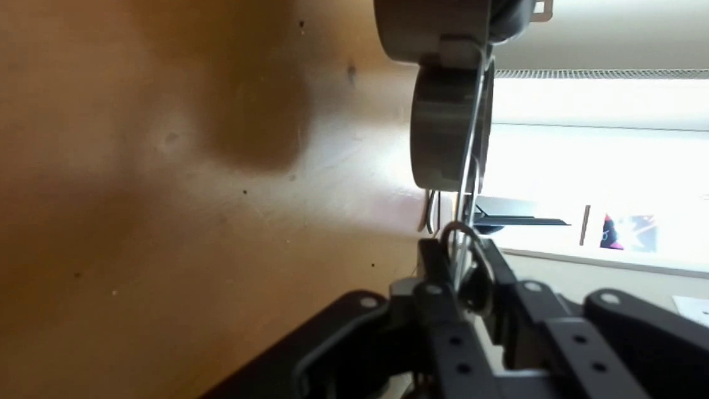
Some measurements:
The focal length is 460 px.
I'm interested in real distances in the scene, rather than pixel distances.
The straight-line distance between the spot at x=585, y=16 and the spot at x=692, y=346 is 228.1cm.
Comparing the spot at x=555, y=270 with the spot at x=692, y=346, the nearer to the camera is the spot at x=692, y=346.
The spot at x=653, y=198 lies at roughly 162.4cm from the camera.
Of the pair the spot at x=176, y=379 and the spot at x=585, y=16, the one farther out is the spot at x=585, y=16.
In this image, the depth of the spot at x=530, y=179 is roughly 174.2cm.
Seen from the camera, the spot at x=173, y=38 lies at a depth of 13.7cm.
